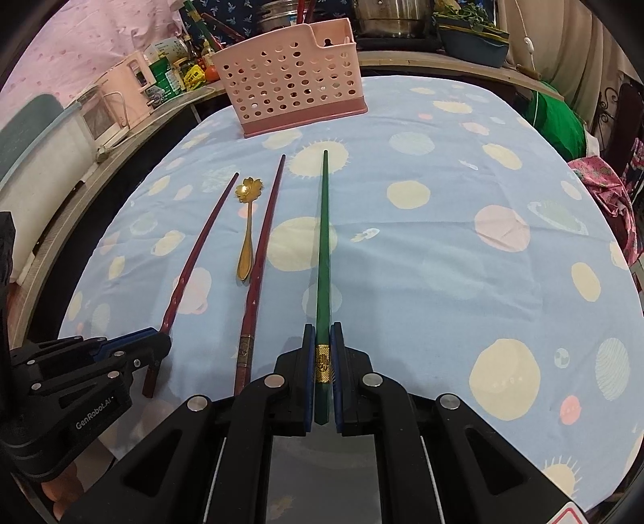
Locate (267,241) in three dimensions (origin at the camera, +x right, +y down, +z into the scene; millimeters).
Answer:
(-43, -22, 185)

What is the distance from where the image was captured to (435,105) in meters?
0.281

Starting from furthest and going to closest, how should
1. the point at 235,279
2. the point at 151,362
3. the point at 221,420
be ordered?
the point at 235,279
the point at 151,362
the point at 221,420

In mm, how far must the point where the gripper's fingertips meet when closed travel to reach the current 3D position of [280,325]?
32

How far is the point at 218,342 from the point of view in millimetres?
147

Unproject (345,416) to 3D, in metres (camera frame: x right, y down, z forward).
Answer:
(0.007, 0.043, 0.065)

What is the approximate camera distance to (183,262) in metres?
0.196

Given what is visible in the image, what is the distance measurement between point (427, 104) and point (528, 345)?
0.340 m

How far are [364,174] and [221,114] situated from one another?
18.24 inches

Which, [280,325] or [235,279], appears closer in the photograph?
[280,325]

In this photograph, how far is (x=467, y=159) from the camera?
195 mm

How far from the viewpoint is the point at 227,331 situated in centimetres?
15.0

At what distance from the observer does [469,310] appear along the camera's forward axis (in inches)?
4.89

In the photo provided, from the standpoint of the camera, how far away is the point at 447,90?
324 millimetres

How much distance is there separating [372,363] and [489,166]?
208mm

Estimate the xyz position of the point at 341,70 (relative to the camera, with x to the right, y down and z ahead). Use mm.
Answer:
(22, -254, 241)

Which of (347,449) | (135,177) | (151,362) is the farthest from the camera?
(135,177)

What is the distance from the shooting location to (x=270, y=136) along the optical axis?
0.295 meters

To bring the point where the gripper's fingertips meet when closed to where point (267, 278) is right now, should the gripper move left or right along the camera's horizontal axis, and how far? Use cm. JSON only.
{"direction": "left", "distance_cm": 4.0}

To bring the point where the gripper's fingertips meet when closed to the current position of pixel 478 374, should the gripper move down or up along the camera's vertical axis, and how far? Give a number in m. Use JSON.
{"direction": "down", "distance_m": 0.018}

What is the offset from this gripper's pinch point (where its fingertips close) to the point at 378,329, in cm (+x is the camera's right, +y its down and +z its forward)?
(2.9, -0.4, 0.2)

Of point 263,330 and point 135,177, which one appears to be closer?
point 263,330

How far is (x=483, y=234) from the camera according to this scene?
0.148 metres

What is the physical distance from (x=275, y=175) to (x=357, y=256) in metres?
0.135

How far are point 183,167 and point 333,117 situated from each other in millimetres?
235

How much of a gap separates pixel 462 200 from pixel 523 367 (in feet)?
0.425

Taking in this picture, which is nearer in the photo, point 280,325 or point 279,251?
point 280,325
